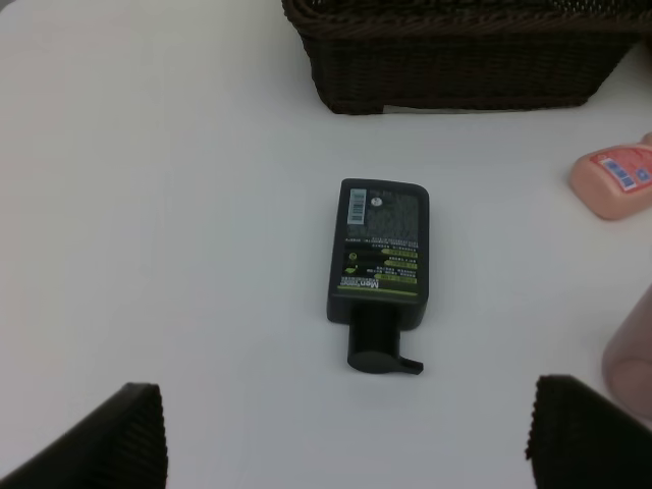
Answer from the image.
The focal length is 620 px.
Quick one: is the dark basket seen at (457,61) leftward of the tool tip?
No.
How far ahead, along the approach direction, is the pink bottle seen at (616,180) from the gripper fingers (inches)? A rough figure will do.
13 in from the fingertips.
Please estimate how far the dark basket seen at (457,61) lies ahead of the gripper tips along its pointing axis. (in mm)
Close to 388 mm.
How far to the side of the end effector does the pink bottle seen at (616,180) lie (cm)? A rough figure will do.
It comes to 20 cm to the right.
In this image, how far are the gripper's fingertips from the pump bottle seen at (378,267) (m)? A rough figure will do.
It's 0.28 m.
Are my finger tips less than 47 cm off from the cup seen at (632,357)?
Yes.
